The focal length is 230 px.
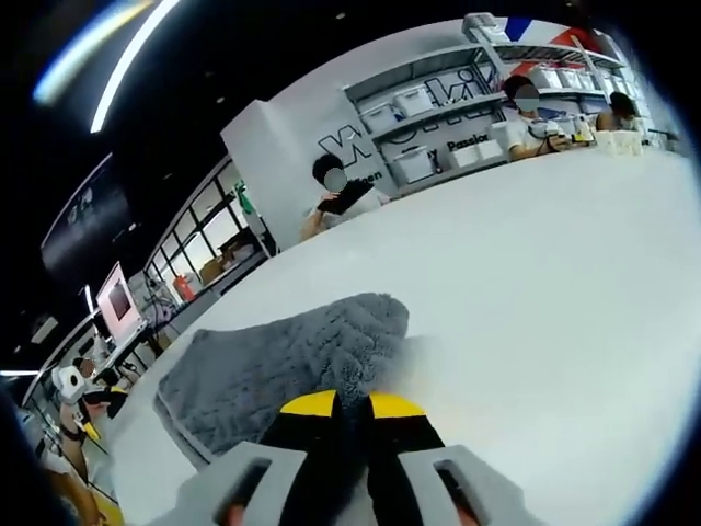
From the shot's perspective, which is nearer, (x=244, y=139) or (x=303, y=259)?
(x=303, y=259)

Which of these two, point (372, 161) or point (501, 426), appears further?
point (372, 161)

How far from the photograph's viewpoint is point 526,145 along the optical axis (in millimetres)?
841

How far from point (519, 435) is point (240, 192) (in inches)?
110.41

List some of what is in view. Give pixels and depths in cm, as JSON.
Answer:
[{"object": "pale back wall", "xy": [329, 132], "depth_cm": 224.5}]

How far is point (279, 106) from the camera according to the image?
7.013 ft

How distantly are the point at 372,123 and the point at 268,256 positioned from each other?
6.034ft

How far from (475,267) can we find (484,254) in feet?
0.095

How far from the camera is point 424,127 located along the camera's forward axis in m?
2.006

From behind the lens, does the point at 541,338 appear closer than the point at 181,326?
Yes

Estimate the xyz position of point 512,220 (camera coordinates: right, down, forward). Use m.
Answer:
(0.234, -0.089, 0.272)

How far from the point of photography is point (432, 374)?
142 mm

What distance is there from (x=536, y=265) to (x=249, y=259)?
2.680 meters

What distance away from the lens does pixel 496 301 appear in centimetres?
16.6

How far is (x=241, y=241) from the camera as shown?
3.102 meters

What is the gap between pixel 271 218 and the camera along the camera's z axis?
2675 mm

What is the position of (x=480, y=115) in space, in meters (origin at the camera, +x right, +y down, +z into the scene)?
(1.404, -1.818, 1.757)

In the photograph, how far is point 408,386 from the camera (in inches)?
5.60
